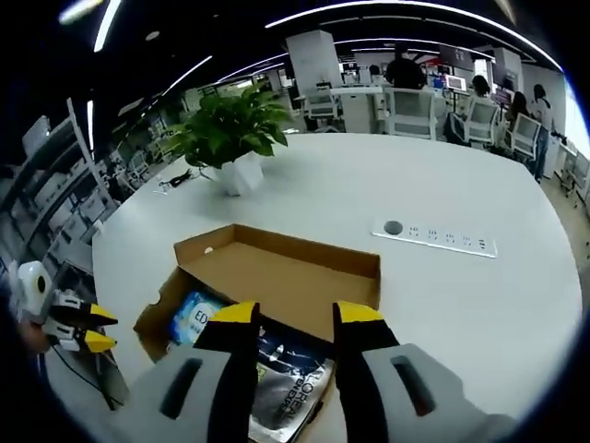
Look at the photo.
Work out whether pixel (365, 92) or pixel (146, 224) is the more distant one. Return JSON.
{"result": "pixel (365, 92)"}
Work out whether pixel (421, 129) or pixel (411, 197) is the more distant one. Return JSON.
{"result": "pixel (421, 129)"}
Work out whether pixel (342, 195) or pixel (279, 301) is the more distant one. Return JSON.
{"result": "pixel (342, 195)"}
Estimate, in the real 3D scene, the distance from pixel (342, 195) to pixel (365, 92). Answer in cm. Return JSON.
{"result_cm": 259.2}
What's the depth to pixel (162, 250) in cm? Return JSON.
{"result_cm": 48.4}
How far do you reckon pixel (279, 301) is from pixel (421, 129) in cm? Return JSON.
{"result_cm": 199.4}
